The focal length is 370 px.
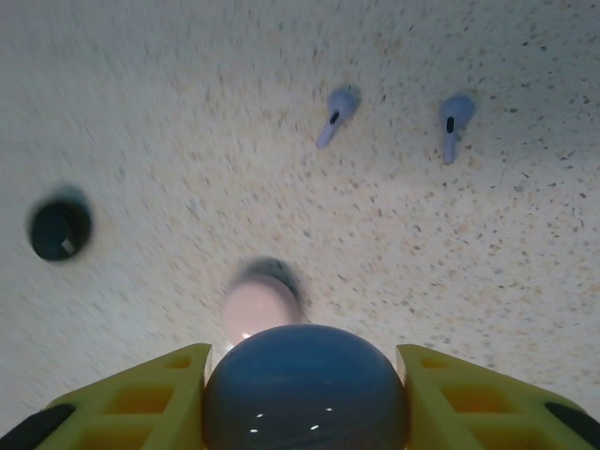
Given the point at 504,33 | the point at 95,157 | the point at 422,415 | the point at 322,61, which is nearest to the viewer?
the point at 422,415

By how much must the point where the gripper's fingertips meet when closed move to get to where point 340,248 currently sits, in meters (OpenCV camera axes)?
(0.022, -0.023, 0.122)

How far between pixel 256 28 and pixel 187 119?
0.236 ft

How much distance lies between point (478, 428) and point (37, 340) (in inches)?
13.97

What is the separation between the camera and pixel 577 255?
0.178 meters

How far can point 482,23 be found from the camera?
0.184 metres

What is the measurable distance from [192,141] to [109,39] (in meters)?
0.102

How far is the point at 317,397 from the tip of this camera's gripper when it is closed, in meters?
0.020

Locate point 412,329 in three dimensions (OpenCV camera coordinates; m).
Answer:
(0.062, 0.056, 0.205)

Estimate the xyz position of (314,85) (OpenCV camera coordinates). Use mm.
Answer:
(8, -84, 214)

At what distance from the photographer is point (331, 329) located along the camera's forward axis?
0.087 m

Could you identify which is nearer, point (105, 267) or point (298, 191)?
point (298, 191)

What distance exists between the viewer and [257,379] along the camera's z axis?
0.076 meters

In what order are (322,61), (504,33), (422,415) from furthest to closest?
(322,61)
(504,33)
(422,415)

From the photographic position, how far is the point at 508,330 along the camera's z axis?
0.189 metres

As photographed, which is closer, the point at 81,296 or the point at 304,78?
the point at 304,78

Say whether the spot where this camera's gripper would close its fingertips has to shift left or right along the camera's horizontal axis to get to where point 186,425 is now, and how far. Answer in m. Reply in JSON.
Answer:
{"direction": "left", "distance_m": 0.024}

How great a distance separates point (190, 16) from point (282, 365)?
0.242m

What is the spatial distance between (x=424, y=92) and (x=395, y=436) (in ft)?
0.567

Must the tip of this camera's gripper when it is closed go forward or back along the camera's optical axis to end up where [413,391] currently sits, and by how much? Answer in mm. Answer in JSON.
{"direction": "back", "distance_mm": 17}

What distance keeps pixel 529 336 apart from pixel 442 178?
0.092 m

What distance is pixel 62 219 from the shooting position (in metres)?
0.260

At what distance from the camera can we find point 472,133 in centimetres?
18.9

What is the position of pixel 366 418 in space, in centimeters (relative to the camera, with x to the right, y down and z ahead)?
(1.3, 3.8, 7.4)

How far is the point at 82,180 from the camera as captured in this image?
0.276 meters

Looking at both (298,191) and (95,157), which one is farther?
(95,157)

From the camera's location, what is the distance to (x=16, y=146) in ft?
0.973
